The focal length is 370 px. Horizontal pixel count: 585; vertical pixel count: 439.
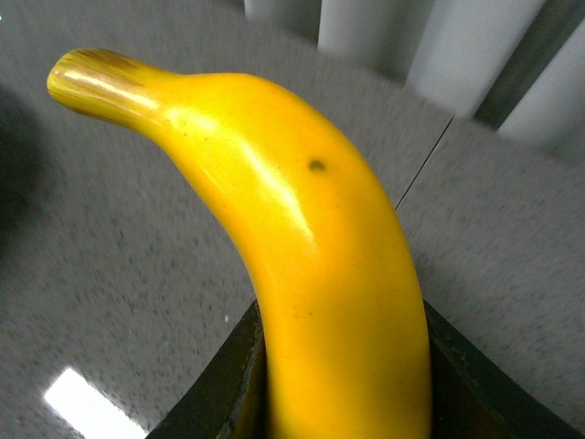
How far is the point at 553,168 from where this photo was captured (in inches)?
10.82

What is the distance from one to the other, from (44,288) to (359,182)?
24.1 cm

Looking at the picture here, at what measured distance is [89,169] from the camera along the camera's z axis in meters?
0.273

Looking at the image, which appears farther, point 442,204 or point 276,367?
point 442,204

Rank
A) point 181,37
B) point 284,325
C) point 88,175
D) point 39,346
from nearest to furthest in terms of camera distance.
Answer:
1. point 284,325
2. point 39,346
3. point 88,175
4. point 181,37

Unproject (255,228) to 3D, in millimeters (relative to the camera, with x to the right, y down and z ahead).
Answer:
(-7, 1, 73)

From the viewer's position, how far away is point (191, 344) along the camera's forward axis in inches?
8.54

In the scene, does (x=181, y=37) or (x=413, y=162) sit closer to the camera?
(x=413, y=162)

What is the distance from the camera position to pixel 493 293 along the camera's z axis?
23.2cm

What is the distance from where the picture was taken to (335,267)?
0.220 feet

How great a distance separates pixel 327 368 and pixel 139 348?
0.606ft

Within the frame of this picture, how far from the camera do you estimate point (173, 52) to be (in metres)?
0.329

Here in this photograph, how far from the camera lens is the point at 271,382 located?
7.5 cm

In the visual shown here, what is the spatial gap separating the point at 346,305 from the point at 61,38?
0.401m

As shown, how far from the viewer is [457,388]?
0.224 feet

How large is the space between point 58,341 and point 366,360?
222 mm

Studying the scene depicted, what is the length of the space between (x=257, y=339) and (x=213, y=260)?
17.0cm

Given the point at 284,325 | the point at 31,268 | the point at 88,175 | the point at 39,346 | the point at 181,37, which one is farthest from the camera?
the point at 181,37

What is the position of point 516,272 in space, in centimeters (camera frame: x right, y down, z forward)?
(14.8, 3.2, 23.9)

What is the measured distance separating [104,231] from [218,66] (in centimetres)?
17.4

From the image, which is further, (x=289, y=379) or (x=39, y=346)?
(x=39, y=346)

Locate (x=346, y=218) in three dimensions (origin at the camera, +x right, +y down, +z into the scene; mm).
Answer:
(10, -1, 69)

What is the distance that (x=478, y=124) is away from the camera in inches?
11.55
